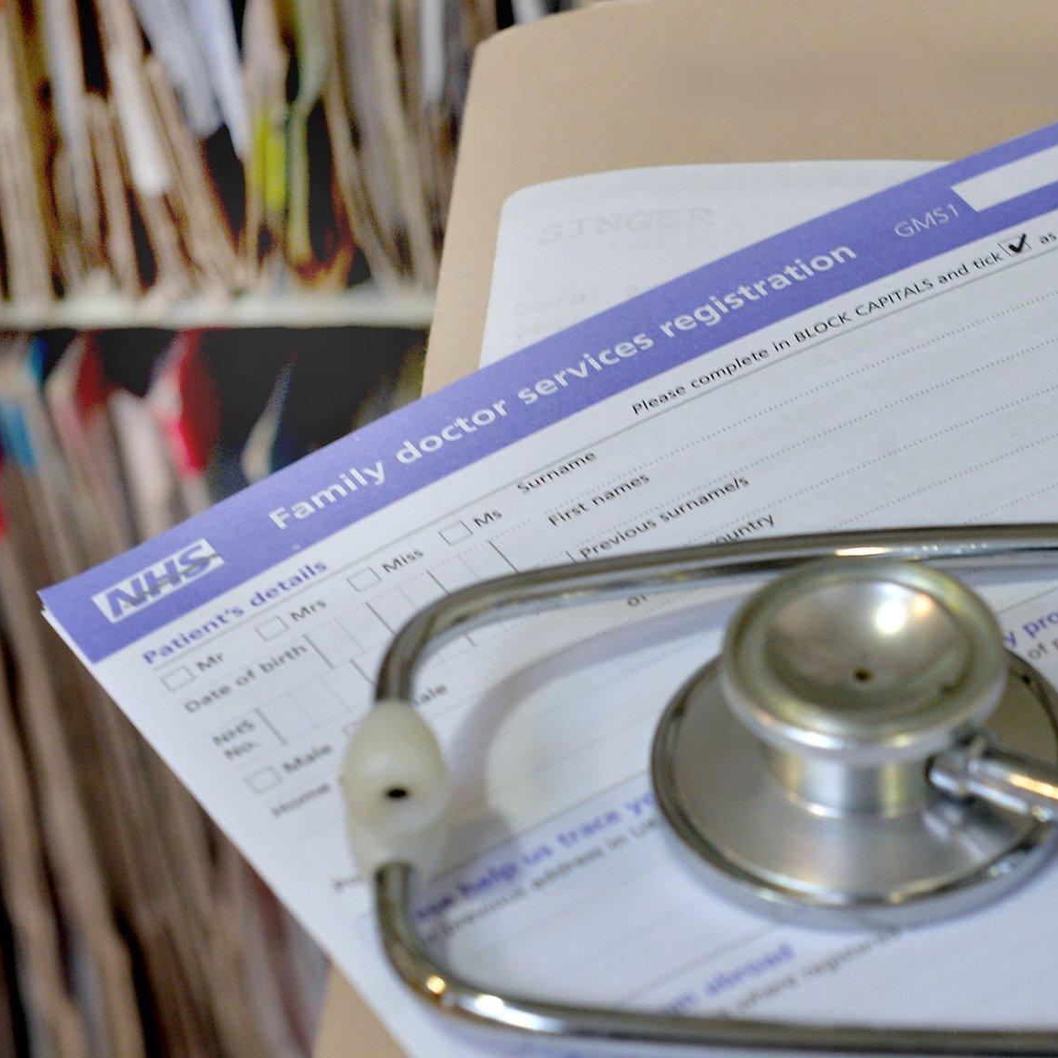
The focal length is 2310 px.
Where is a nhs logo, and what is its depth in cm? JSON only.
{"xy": [155, 580], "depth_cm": 32.7}
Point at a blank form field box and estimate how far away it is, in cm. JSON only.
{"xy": [1032, 174], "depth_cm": 38.6}
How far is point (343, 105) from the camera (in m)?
0.53
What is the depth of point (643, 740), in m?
0.30
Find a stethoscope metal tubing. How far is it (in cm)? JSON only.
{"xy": [911, 1043], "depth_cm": 26.1}
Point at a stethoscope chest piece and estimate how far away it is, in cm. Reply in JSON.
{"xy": [855, 748], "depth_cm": 27.0}
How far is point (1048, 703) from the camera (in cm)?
29.6
